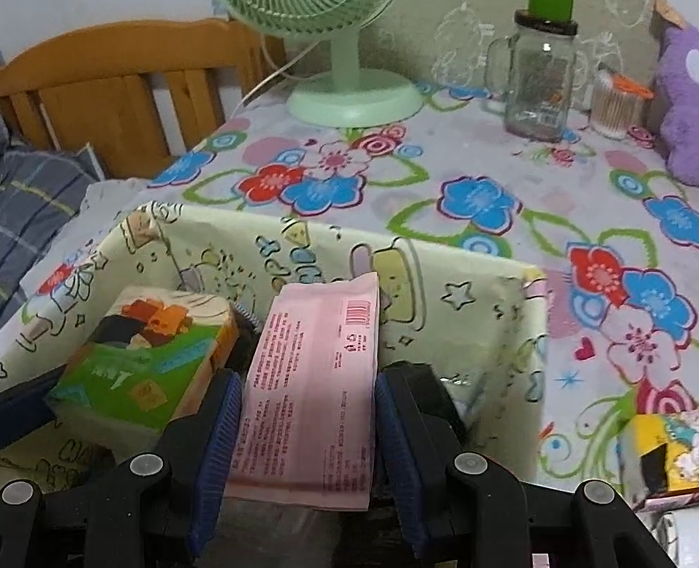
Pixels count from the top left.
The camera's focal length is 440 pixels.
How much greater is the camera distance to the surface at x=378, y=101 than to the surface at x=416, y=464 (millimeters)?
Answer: 402
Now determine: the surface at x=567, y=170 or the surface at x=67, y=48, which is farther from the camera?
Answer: surface at x=67, y=48
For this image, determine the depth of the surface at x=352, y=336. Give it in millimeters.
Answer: 139
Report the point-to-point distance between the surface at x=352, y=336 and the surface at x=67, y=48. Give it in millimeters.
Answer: 957
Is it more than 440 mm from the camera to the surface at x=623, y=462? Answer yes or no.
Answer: No.
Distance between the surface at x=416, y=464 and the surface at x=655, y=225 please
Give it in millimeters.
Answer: 389
